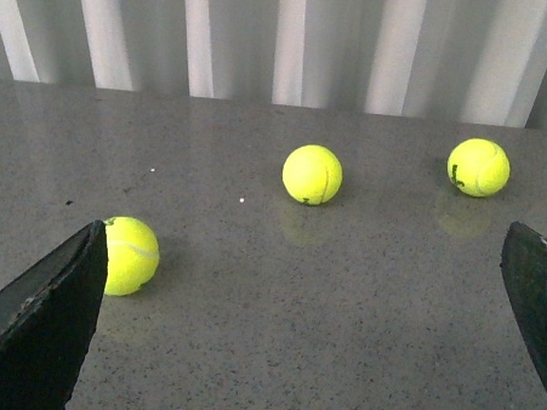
Does the tennis ball seen at (479,166) surpass 4 inches in width?
Answer: no
